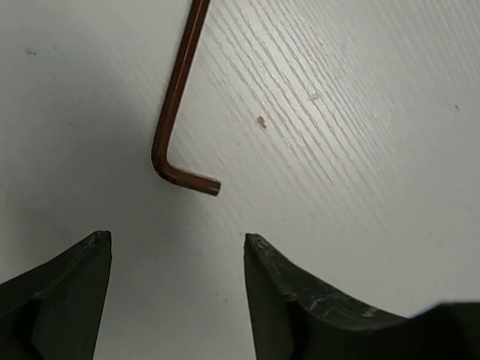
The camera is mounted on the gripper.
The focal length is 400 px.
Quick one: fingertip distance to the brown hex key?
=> 0.063 m
